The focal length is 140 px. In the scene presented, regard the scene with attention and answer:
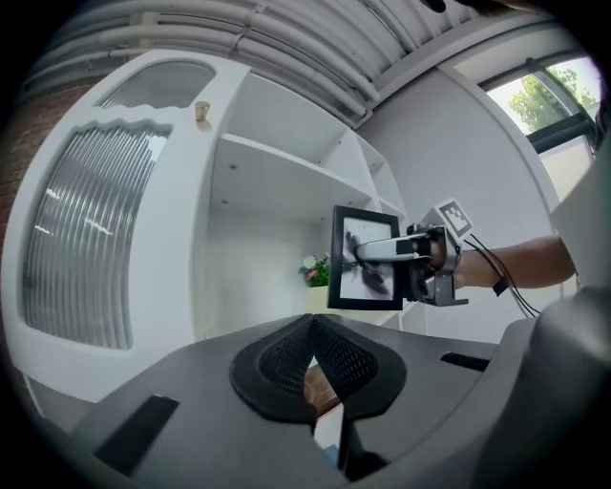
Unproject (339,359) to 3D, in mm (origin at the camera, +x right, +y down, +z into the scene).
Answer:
(19, 71, 73)

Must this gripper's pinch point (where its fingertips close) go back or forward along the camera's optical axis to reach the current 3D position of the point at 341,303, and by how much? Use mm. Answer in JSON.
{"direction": "forward", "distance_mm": 70}

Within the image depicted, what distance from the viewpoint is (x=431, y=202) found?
0.697 m

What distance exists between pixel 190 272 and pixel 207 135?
166 millimetres

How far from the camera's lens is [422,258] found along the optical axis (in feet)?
0.549

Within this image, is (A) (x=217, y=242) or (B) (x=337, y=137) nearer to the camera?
(A) (x=217, y=242)

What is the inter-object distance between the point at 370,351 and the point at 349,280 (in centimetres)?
13.8

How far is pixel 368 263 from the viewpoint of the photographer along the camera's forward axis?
0.192 metres

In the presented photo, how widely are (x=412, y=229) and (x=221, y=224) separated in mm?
435

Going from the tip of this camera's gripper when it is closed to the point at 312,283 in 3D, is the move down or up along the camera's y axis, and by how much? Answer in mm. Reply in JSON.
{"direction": "down", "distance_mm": 62}

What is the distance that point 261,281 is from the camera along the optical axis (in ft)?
1.245

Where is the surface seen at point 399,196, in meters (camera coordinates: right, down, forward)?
(0.412, -0.215, 0.577)

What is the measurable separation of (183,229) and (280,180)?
0.699 feet

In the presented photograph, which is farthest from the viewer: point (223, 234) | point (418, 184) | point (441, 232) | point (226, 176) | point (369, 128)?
point (369, 128)

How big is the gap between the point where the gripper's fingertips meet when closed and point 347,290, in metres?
0.087

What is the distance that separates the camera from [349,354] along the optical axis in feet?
0.210

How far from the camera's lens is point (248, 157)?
0.206 m

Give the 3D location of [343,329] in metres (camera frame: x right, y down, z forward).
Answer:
(0.021, 0.053, 0.080)

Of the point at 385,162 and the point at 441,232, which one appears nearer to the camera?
the point at 441,232

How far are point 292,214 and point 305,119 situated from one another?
1.116 feet

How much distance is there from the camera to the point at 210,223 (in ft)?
1.089

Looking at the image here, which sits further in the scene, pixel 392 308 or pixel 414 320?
pixel 414 320

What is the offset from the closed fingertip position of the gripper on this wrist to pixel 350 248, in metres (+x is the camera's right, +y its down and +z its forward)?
(0.051, -0.046, 0.087)

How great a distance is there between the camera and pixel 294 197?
0.347 metres

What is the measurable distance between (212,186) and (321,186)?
236 millimetres

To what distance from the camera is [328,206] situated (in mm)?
418

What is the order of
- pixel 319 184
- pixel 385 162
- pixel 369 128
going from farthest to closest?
1. pixel 369 128
2. pixel 385 162
3. pixel 319 184
